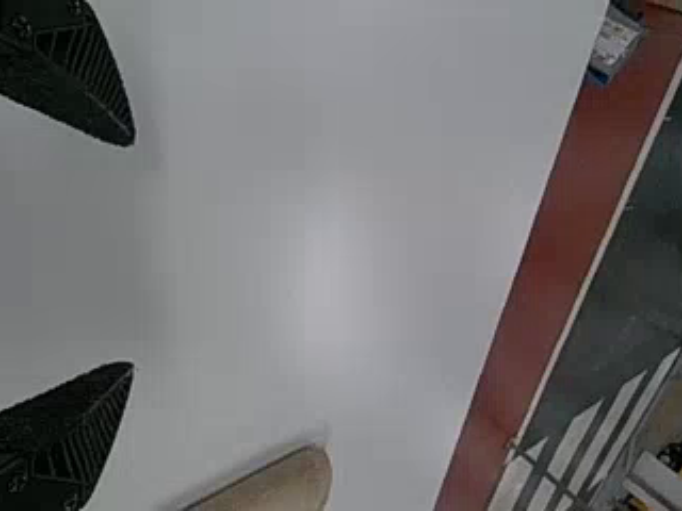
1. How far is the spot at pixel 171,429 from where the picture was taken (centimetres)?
32.6 cm
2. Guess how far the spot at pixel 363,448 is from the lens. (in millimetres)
502 mm
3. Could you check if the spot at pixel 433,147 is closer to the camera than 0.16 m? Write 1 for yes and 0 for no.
0
